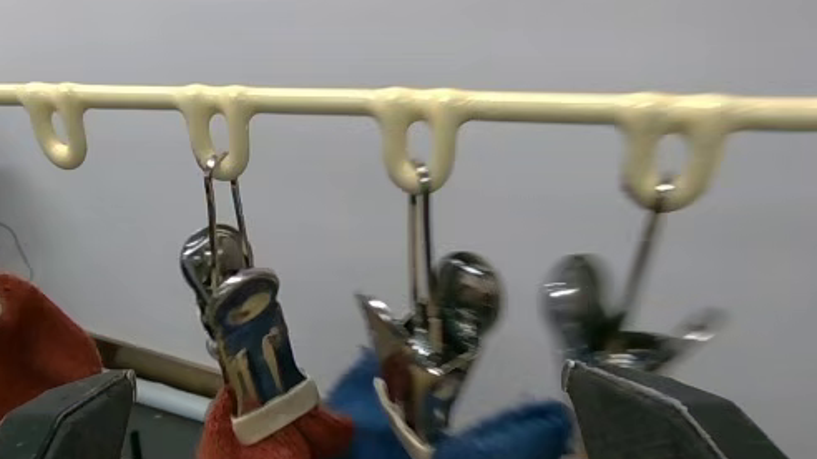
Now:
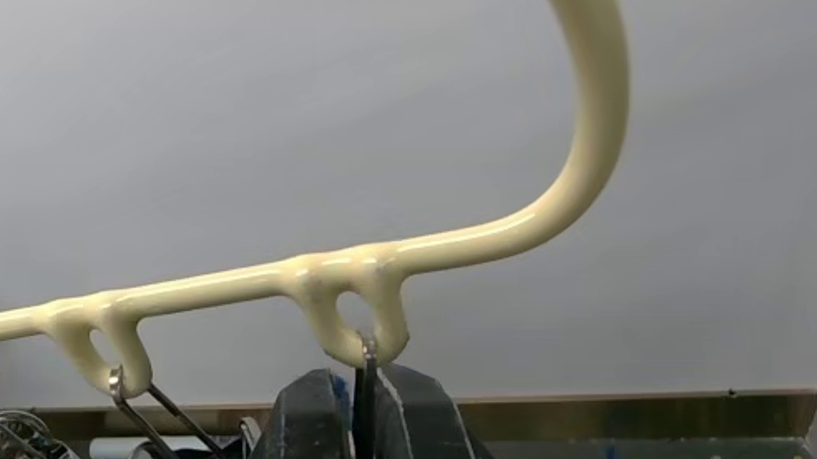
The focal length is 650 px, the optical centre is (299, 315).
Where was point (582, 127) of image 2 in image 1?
moved
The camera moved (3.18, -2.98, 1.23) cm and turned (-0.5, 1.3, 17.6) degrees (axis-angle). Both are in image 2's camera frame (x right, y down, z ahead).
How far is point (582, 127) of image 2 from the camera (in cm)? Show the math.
Same point in image 1: it moved, so can't triangulate
Depth ≈ 7.9 cm
